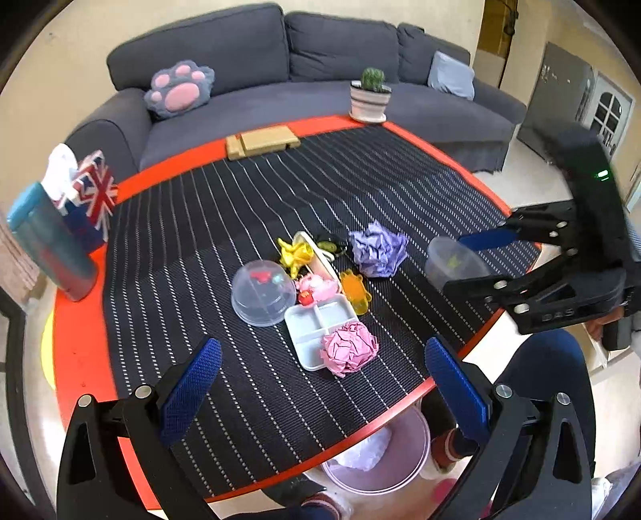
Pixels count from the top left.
How far is the surface at <420, 140> to the surface at <452, 446> (millimeters)? Return JSON. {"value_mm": 678}
How far back from the lens is the surface at <231, 413> (millimeters)? Return JSON. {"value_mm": 161}
What's the distance to the surface at <405, 168> from the camera position (millimeters)? Return JSON. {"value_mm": 374}
Which has the larger depth value, the surface at <381, 360> or the surface at <420, 140>? Return JSON. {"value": "surface at <420, 140>"}
How far into the scene is the surface at <452, 446>, counting from the camera (millimeters)? Return JSON. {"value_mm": 376}
